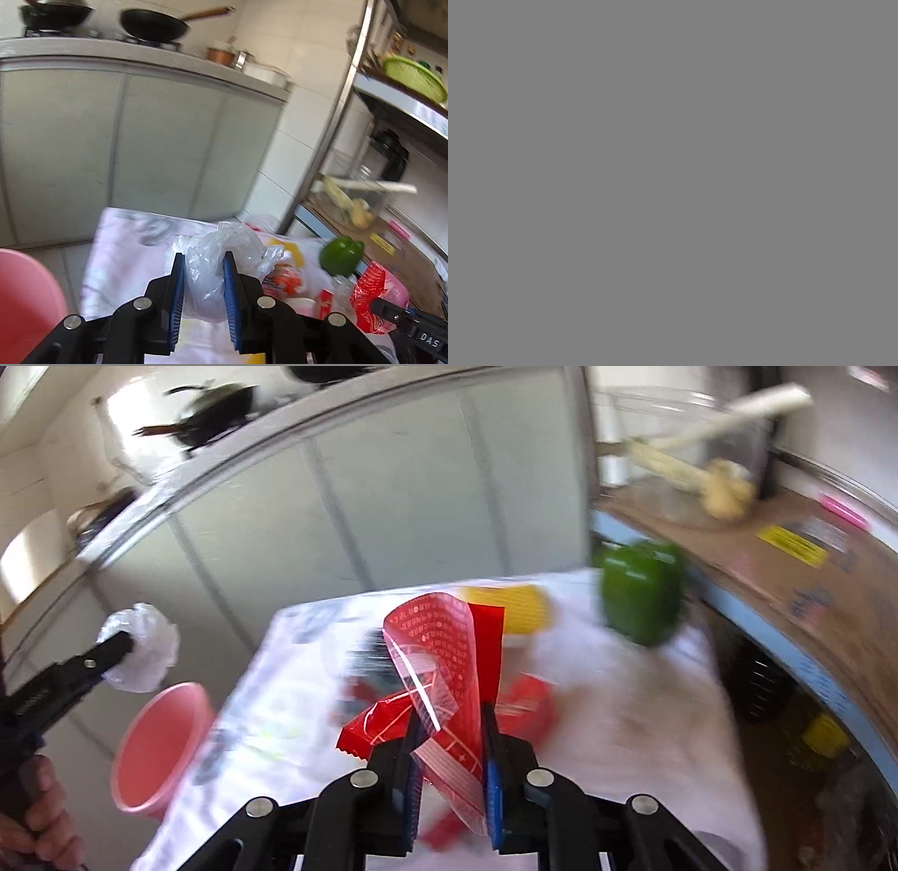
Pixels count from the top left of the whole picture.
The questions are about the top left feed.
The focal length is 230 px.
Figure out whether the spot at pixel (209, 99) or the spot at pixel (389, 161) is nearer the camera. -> The spot at pixel (389, 161)
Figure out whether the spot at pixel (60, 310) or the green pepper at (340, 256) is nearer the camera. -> The spot at pixel (60, 310)
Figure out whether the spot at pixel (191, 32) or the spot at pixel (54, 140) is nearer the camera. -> The spot at pixel (54, 140)
